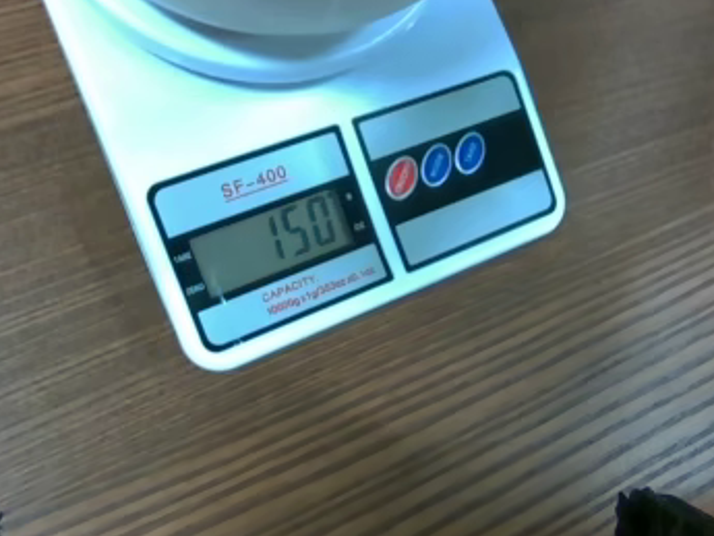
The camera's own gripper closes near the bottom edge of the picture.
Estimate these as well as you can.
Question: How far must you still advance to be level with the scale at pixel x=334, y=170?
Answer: 14.7 centimeters

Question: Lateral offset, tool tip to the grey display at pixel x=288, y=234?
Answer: Left 1.1 centimeters

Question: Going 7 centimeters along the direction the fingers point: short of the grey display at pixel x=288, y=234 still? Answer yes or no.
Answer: Yes

